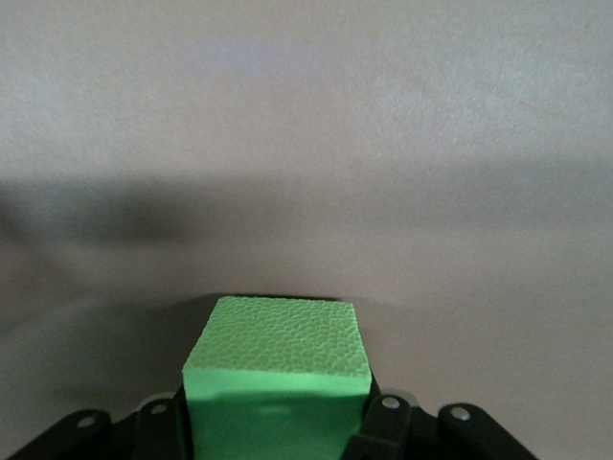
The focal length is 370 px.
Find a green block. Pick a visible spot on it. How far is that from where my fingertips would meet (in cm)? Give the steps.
Where the fingertips would meet: at (284, 366), depth ≈ 16.4 cm
Green block: at (278, 369), depth ≈ 11.2 cm
Ahead = object depth - fingertip depth = 11.2 - 16.4 = -5.2 cm
Right of the fingertips ≈ 0.2 cm
Down from the fingertips ≈ -1.8 cm
Distance = sqrt(ahead^2 + right^2 + down^2) = sqrt((-5.2)^2 + 0.2^2 + (-1.8)^2) = 5.5 cm
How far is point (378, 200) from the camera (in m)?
0.169
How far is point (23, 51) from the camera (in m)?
0.154
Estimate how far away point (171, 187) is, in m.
0.166
